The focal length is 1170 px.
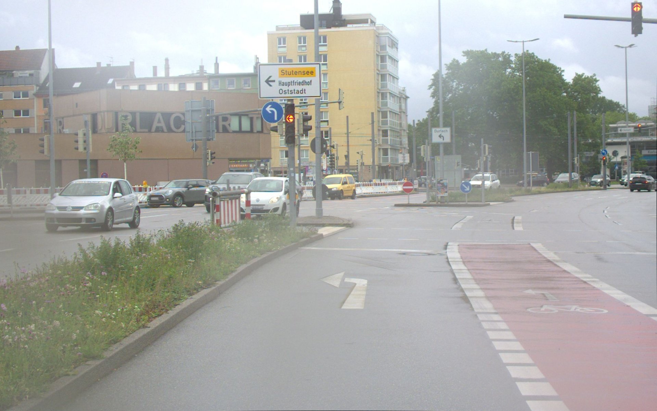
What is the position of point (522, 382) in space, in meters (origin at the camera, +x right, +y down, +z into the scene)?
(1.46, 1.33, 8.72)

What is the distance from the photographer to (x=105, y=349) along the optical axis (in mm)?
9192

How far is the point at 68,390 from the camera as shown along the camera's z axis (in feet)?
25.2

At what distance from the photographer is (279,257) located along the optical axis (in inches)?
793

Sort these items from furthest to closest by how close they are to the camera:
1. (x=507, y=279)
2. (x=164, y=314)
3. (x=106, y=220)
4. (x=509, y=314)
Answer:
(x=106, y=220), (x=507, y=279), (x=509, y=314), (x=164, y=314)

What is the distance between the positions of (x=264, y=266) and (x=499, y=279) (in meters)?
3.62

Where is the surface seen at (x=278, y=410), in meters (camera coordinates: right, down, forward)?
(-0.31, 1.37, 7.72)

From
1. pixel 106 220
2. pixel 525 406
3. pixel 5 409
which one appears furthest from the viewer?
pixel 106 220

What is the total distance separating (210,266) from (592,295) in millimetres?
5222

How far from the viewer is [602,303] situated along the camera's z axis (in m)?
14.1

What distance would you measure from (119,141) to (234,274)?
6365 cm

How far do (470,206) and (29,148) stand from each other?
101 ft

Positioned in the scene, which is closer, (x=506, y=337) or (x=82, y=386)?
(x=82, y=386)

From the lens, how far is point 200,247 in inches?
636

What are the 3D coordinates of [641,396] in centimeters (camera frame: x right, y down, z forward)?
(224, 137, 832)

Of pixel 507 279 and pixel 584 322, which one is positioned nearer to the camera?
pixel 584 322

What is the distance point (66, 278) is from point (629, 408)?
23.7 ft

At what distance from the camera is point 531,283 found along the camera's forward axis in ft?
55.6

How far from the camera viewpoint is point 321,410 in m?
7.64

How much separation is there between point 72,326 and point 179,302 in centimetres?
250

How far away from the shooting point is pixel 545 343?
35.4 ft

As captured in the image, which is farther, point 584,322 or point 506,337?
point 584,322

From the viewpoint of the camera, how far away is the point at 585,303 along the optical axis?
14.2 metres
